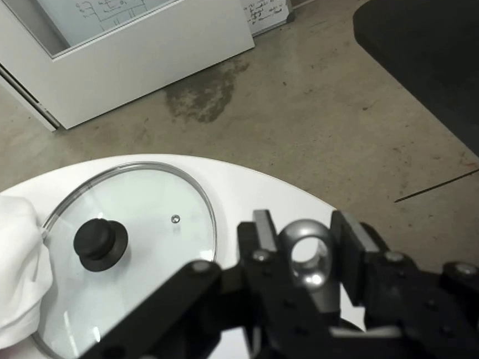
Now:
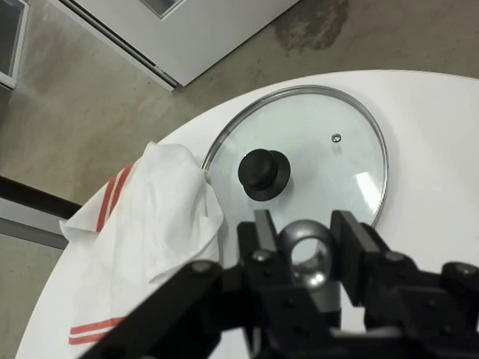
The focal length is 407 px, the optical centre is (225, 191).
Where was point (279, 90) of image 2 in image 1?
[135, 162]
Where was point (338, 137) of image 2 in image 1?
[177, 218]
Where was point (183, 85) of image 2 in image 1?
[65, 128]
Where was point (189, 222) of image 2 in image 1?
[12, 286]
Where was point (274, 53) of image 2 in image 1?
[162, 116]
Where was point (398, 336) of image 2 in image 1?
on the gripper
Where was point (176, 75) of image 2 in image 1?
[59, 117]
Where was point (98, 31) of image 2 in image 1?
out of view
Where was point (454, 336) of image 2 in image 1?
on the gripper
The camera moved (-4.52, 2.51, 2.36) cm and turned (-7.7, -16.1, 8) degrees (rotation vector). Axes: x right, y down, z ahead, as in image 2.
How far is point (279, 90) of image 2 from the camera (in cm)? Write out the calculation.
Same point in image 1: (135, 162)
Lens distortion: small
Corrected for the turn = (135, 162) rotated by (7.7, 16.1, -8) degrees = (243, 112)
Disparity in x = 243 - 279 = -36 px
Pixels from centre = 243 - 225 = 18 px
Depth = (focal length * move right - pixels from centre * move ahead) / disparity = (407 * (-4.52) - 18 * 2.36) / (-36) = (-1839.64 - 42.48) / (-36) = -1882.12 / (-36) = 52.3 cm
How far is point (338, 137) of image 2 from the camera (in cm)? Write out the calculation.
Same point in image 1: (177, 218)
Lens distortion: small
Corrected for the turn = (177, 218) rotated by (7.7, 16.1, -8) degrees = (292, 161)
Disparity in x = 292 - 338 = -46 px
Pixels from centre = 292 - 225 = 67 px
Depth = (focal length * move right - pixels from centre * move ahead) / disparity = (407 * (-4.52) - 67 * 2.36) / (-46) = (-1839.64 - 158.12) / (-46) = -1997.76 / (-46) = 43.4 cm
